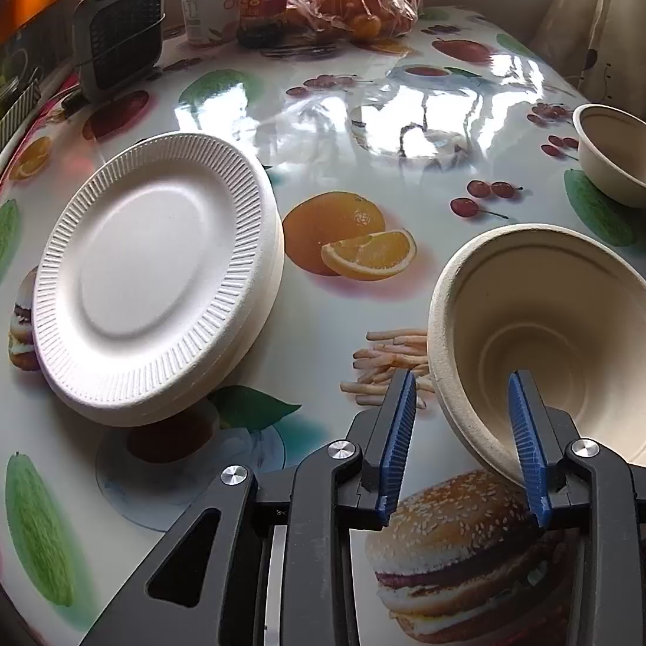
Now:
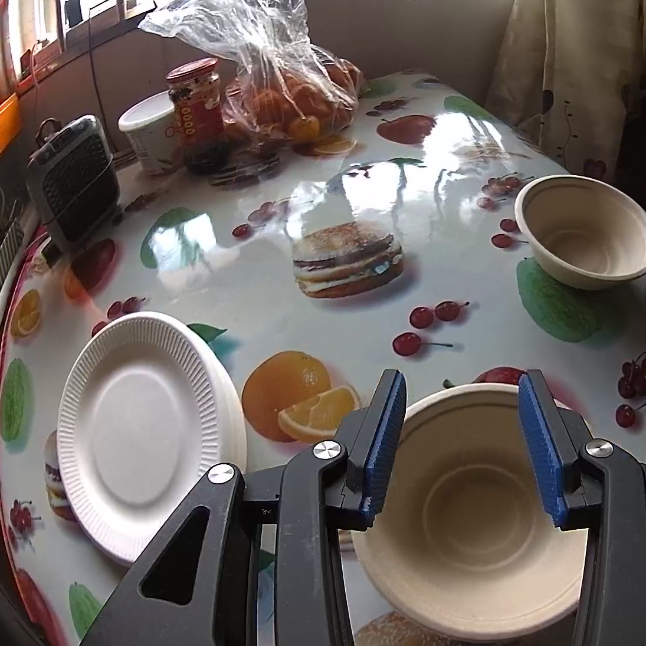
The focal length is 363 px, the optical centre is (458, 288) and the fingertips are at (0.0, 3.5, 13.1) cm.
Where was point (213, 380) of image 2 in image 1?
[264, 195]
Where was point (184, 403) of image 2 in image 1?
[218, 218]
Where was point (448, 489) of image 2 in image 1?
[501, 346]
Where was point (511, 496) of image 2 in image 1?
[564, 360]
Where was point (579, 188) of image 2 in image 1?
[624, 123]
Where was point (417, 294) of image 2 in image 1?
[473, 171]
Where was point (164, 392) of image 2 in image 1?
[193, 208]
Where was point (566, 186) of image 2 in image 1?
[613, 118]
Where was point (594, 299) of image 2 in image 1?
[632, 216]
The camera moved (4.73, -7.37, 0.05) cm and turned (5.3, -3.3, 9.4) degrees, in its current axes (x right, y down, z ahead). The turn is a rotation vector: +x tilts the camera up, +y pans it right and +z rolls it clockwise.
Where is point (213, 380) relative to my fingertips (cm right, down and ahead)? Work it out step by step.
Match in image 1: (264, 195)
Lens distortion: too large to triangulate
Depth ≈ 17.4 cm
Right of the camera ≈ -14.5 cm
Down from the camera ≈ 5.4 cm
Offset = (right, down, depth) − fingertips = (-14.5, 5.4, 17.4) − (0.0, 3.5, 13.1) = (-14.5, 1.9, 4.3) cm
Between the fingers? no
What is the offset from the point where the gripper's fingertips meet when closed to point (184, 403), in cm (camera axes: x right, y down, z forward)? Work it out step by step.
Match in image 1: (218, 218)
Lens distortion: too large to triangulate
Depth ≈ 17.1 cm
Right of the camera ≈ -17.2 cm
Down from the camera ≈ 7.3 cm
Offset = (right, down, depth) − fingertips = (-17.2, 7.3, 17.1) − (0.0, 3.5, 13.1) = (-17.2, 3.8, 4.0) cm
Between the fingers? no
